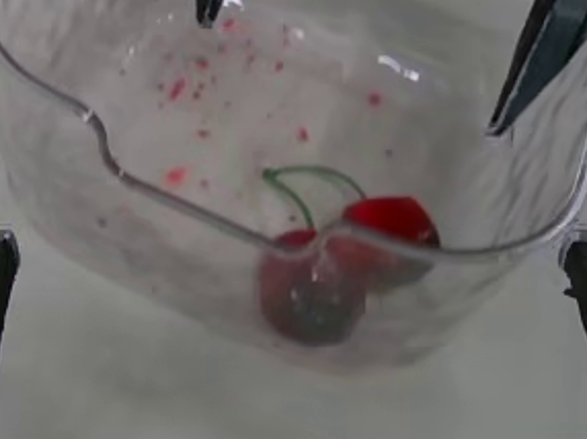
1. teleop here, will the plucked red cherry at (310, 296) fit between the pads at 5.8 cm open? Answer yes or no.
yes
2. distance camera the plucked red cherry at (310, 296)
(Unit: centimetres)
22 cm
